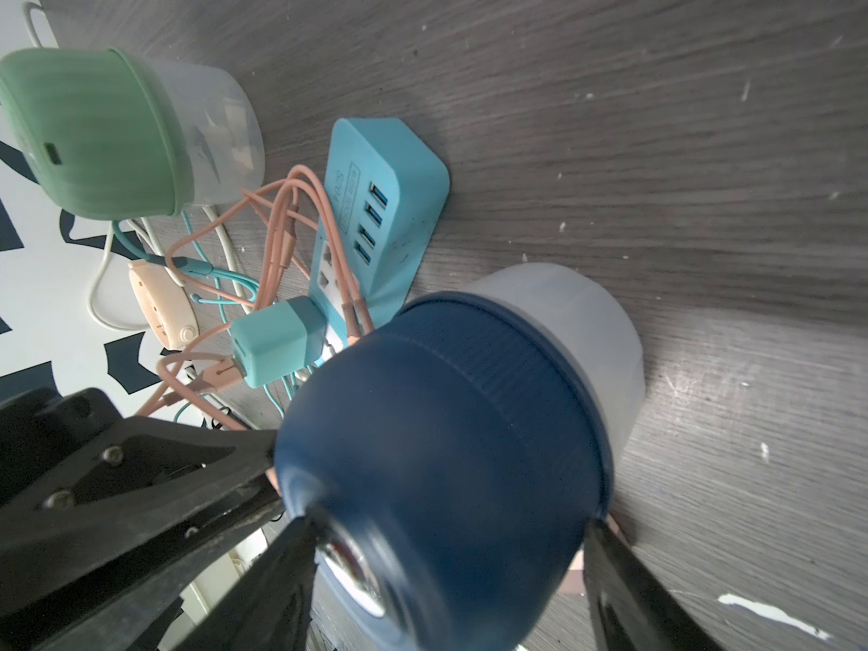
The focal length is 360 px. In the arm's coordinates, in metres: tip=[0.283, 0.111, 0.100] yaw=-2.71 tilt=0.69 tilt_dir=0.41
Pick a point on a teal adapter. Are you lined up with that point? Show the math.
Teal adapter: at (276, 337)
Going straight down, the gripper lands at: (468, 536)
Gap right in the picture ≈ -0.155 m
Gap up in the picture ≈ -0.006 m (measured in the arm's xy plane; from this camera angle, the point appears above the landing spot)
Picture right, in the arm's axes = (cos(yaw), sin(yaw)) = (cos(-2.71), sin(-2.71)) = (-0.908, -0.418)
Picture up, in the arm's axes = (-sin(yaw), cos(yaw)) = (0.418, -0.908)
Move = gap right · picture right + gap up · picture up = -0.155 · (-0.908, -0.418) + (-0.006) · (0.418, -0.908) = (0.138, 0.070) m
Target = tip + move = (0.283, 0.111) + (0.138, 0.070) = (0.421, 0.181) m
Length of the move = √(0.138² + 0.070²) = 0.155 m
Lined up (within 0.02 m)? 0.155 ≥ 0.02, so no
